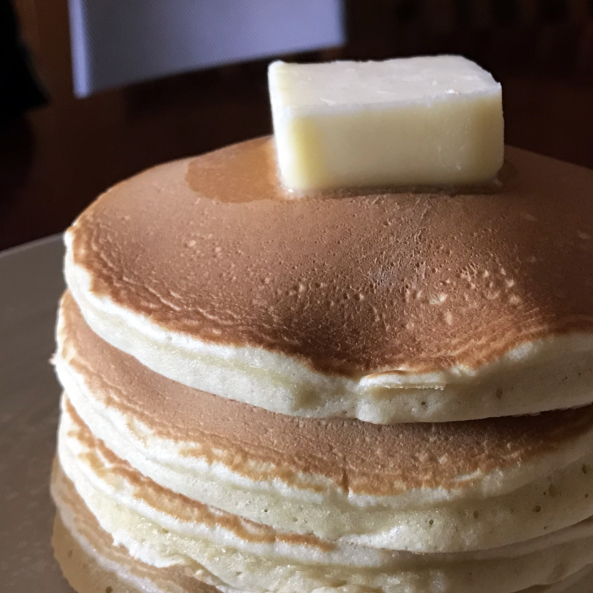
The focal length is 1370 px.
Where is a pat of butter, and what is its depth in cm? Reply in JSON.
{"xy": [387, 123], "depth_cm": 21.9}
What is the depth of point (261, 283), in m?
0.209
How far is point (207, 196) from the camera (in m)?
0.232
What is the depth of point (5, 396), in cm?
28.2
